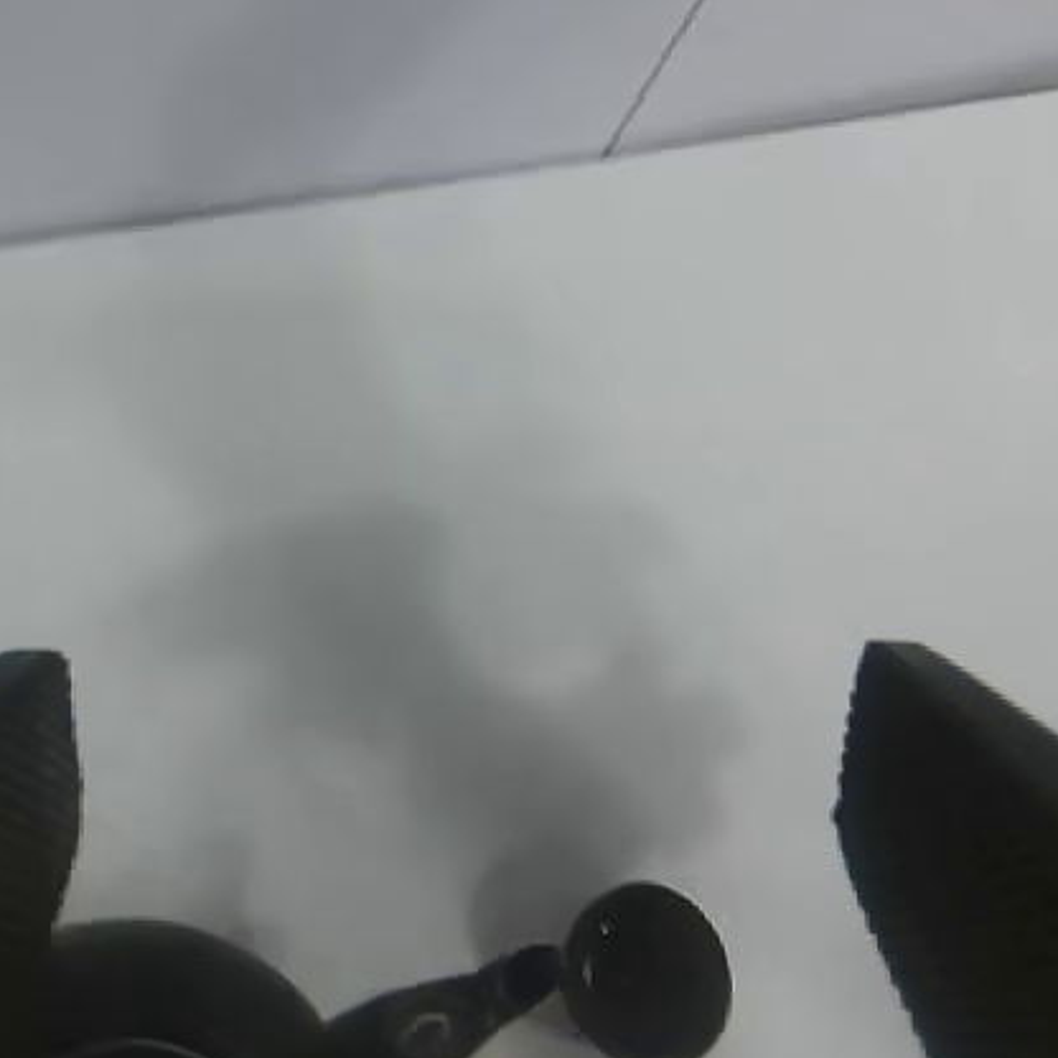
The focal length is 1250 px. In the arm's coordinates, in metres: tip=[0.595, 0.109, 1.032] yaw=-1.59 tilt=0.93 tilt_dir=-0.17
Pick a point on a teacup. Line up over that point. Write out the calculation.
Teacup: at (649, 972)
Spot straight below the gripper: (239, 1012)
Error right in the image ≈ 0.133 m
Error up in the image ≈ 0.021 m
Image right, in the arm's axes = (cos(yaw), sin(yaw)) = (cos(-1.59), sin(-1.59)) = (-0.019, -1.000)
Image up, in the arm's axes = (-sin(yaw), cos(yaw)) = (1.000, -0.019)
Move = error right × image right + error up × image up = 0.133 × (-0.019, -1.000) + 0.021 × (1.000, -0.019) = (0.018, -0.133) m
Target = tip + move = (0.595, 0.109) + (0.018, -0.133) = (0.613, -0.024) m
Distance to move = √(0.018² + (-0.133)²) = 0.134 m
Lined up already (within 0.02 m)? 0.134 ≥ 0.02, so no
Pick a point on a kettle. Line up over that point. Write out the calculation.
Kettle: at (153, 998)
Spot straight below the gripper: (239, 1012)
Error right in the image ≈ -0.020 m
Error up in the image ≈ 0.003 m
Image right, in the arm's axes = (cos(yaw), sin(yaw)) = (cos(-1.59), sin(-1.59)) = (-0.019, -1.000)
Image up, in the arm's axes = (-sin(yaw), cos(yaw)) = (1.000, -0.019)
Move = error right × image right + error up × image up = -0.020 × (-0.019, -1.000) + 0.003 × (1.000, -0.019) = (0.003, 0.020) m
Target = tip + move = (0.595, 0.109) + (0.003, 0.020) = (0.598, 0.129) m
Distance to move = √(0.003² + 0.020²) = 0.02022 m
Lined up already (within 0.02 m)? 0.02022 ≥ 0.02, so no
